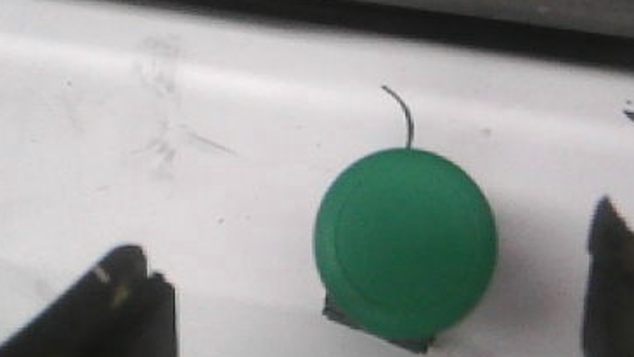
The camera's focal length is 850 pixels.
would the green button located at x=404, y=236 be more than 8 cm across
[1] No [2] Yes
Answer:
[1]
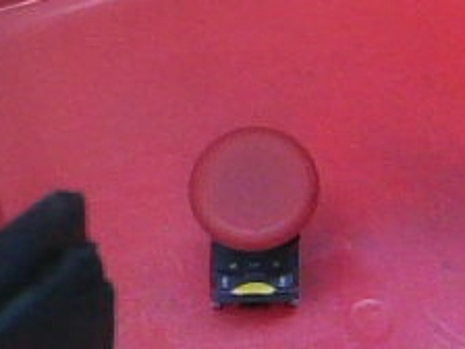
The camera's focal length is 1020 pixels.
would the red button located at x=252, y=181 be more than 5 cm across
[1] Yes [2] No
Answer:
[2]
